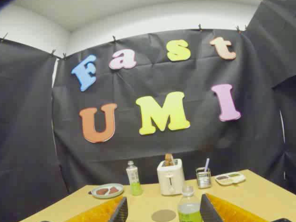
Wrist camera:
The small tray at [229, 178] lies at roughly 24.9 in from the camera.
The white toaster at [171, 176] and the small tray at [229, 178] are 12.9 in apart.
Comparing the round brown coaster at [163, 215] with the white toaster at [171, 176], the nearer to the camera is the round brown coaster.
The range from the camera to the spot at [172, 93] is 42.1 in.
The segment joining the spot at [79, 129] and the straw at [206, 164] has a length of 37.6 in.
